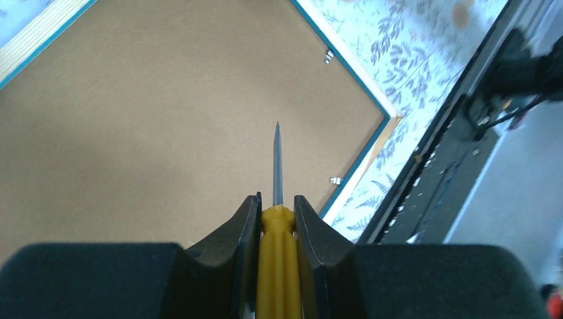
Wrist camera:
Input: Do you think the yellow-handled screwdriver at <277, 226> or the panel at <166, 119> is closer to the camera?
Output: The yellow-handled screwdriver.
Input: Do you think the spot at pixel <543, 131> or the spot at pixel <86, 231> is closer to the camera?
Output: The spot at pixel <86, 231>.
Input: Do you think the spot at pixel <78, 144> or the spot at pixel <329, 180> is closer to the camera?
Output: The spot at pixel <78, 144>.
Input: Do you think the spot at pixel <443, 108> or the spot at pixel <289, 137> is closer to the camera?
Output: The spot at pixel <289, 137>.
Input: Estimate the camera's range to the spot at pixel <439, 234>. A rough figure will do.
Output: 46 centimetres.
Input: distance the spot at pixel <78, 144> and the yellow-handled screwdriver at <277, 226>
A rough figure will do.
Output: 22 centimetres.
